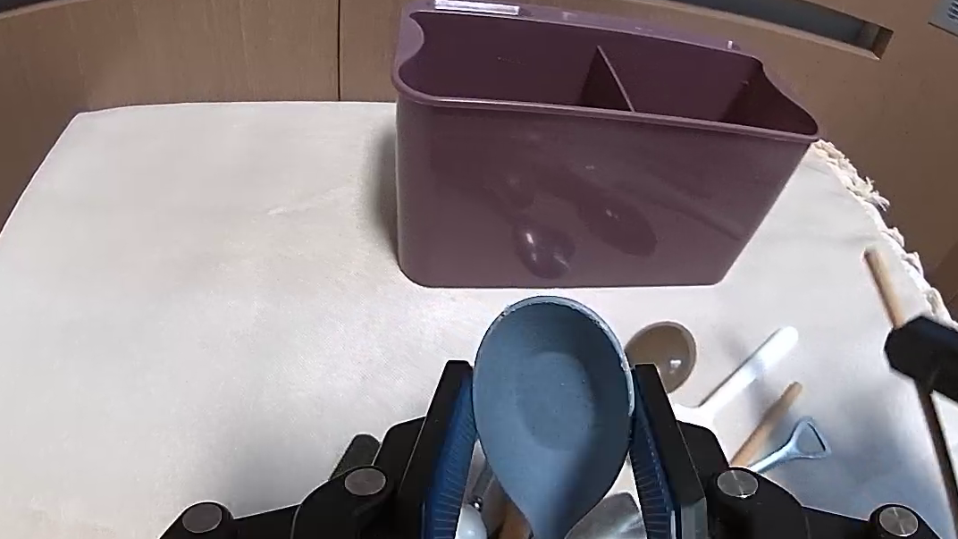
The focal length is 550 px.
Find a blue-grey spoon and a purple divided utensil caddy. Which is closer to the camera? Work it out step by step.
Blue-grey spoon: pixel (551, 416), depth ≈ 10.2 cm
Purple divided utensil caddy: pixel (592, 157), depth ≈ 21.0 cm
Depths: 10.2 < 21.0
Answer: blue-grey spoon
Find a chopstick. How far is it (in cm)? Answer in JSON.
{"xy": [886, 287], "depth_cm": 31.9}
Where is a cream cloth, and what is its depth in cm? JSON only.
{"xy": [189, 256], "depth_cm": 23.0}
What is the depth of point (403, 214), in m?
0.227
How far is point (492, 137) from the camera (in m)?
0.195
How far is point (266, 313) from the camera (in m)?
0.221
